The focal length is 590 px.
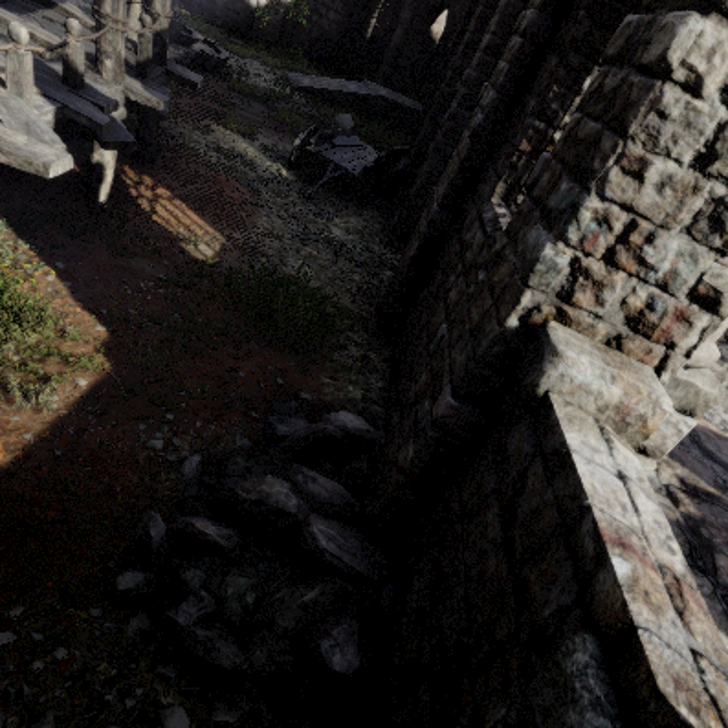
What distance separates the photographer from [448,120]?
42.7 feet

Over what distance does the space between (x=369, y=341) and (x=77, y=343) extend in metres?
4.56

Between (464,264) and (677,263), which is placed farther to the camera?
(464,264)

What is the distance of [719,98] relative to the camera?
3522 mm

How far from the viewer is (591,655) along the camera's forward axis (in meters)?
2.26

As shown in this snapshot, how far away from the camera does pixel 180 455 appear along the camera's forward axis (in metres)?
6.11

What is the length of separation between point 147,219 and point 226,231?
4.81 ft

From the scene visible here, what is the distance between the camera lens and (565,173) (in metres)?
4.35

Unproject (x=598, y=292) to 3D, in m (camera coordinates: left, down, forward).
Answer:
(-1.56, -0.46, 4.09)

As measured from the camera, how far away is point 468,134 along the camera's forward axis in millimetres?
8992

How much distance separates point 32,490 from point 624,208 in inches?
206

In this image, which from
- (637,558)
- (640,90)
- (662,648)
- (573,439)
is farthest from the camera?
(640,90)

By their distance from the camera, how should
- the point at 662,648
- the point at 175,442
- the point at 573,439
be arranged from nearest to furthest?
the point at 662,648
the point at 573,439
the point at 175,442

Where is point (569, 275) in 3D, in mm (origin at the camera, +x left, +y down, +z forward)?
(-1348, -561, 4051)

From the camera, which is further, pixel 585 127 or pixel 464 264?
pixel 464 264

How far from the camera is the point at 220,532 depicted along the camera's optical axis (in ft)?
16.3

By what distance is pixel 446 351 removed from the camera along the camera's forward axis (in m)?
5.31

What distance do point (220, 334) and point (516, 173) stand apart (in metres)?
4.40

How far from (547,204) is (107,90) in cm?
713

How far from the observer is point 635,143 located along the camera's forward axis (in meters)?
3.66

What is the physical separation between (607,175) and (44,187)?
30.2 feet

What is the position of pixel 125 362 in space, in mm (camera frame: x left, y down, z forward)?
(2919, -1, 7027)

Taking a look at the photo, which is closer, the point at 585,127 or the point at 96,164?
the point at 585,127
